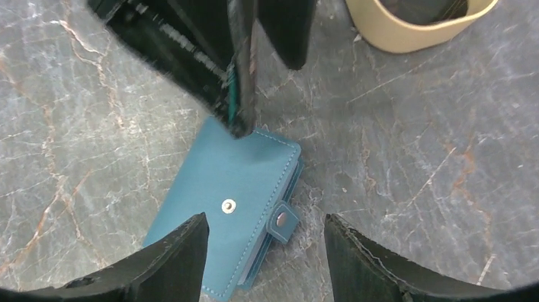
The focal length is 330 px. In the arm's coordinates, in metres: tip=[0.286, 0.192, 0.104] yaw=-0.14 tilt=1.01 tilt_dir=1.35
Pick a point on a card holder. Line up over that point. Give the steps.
Card holder: at (235, 180)
Spot straight below the gripper: (256, 220)
Error right in the image: about -0.012 m
Error up in the image: about 0.026 m
Image right, in the arm's axes = (cos(yaw), sin(yaw)) = (cos(-0.14), sin(-0.14)) = (0.990, -0.140)
Image up, in the arm's axes = (-sin(yaw), cos(yaw)) = (0.140, 0.990)
Move = error right * image right + error up * image up = -0.012 * (0.990, -0.140) + 0.026 * (0.140, 0.990) = (-0.008, 0.027) m
New position = tip + move = (0.286, 0.192) + (-0.008, 0.027) = (0.278, 0.219) m
Length of the move = sqrt((-0.008)^2 + 0.027^2) = 0.028 m
Lined up before moving (within 0.02 m)? 0.028 >= 0.02, so no
